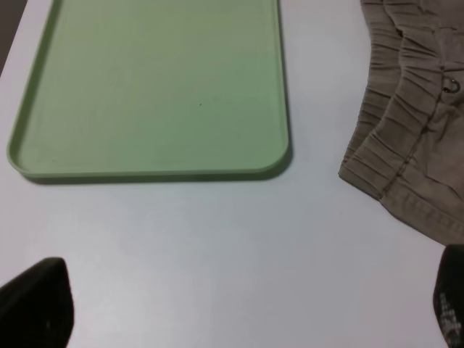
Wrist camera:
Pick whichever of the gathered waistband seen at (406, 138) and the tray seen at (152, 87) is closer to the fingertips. Looks like the gathered waistband.
